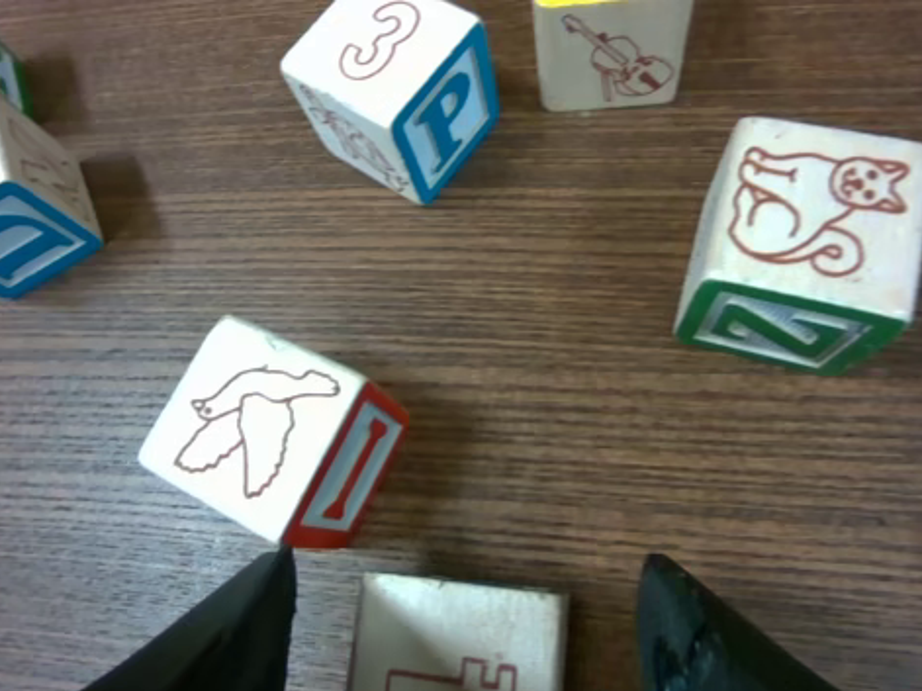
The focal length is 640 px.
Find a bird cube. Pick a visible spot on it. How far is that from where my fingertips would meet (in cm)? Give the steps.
Where the fingertips would meet: at (464, 584), depth ~ 9.5 cm
Bird cube: at (269, 431), depth ~ 10.2 cm
Ahead = object depth - fingertip depth = 10.2 - 9.5 = 0.7 cm
Right of the fingertips ~ -3.1 cm
Down from the fingertips ~ -2.2 cm
Distance = sqrt(ahead**2 + right**2 + down**2) = sqrt(0.7**2 + (-3.1)**2 + (-2.2)**2) = 3.9 cm
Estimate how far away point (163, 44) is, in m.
0.18
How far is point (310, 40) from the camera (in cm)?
12.8
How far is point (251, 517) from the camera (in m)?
0.10
